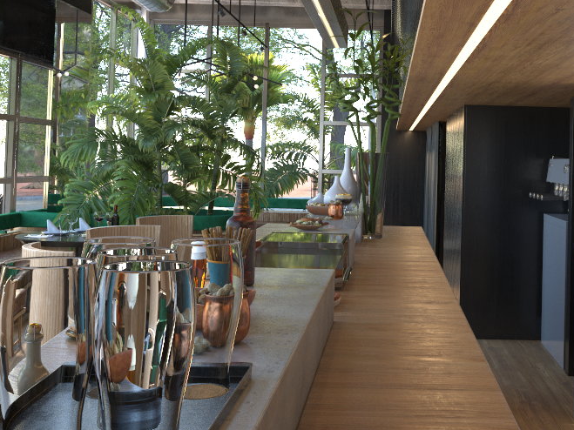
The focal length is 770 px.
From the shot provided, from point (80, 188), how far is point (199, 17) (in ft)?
16.6

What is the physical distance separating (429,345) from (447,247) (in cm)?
625

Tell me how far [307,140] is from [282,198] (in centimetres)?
105

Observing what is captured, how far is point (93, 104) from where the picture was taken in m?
10.3

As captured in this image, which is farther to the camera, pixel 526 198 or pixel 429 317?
pixel 526 198

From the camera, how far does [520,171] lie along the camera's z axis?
650 cm

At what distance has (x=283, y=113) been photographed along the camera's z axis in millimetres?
13108

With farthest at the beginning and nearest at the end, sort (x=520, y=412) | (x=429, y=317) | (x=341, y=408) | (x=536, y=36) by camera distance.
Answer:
1. (x=520, y=412)
2. (x=536, y=36)
3. (x=429, y=317)
4. (x=341, y=408)

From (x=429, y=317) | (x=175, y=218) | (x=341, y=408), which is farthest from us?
(x=175, y=218)

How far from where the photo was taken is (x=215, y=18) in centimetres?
1304

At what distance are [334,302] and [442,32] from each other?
44.5 inches

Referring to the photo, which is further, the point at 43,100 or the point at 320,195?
the point at 43,100

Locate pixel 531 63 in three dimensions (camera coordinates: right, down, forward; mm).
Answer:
(1208, -745, 3676)

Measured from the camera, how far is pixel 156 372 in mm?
831

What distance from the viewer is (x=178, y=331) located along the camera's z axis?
84 centimetres

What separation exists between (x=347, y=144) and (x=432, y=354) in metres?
11.2

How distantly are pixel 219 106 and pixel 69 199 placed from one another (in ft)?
6.60

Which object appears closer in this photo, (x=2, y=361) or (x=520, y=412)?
(x=2, y=361)

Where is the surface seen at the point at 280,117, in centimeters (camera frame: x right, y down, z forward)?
(-11, -165, 1312)

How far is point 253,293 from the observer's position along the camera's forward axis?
160 cm

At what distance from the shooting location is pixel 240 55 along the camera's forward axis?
964 cm

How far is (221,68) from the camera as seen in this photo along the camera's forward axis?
9.43 m

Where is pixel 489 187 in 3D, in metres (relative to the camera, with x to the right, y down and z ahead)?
(1.74, -0.23, 6.54)
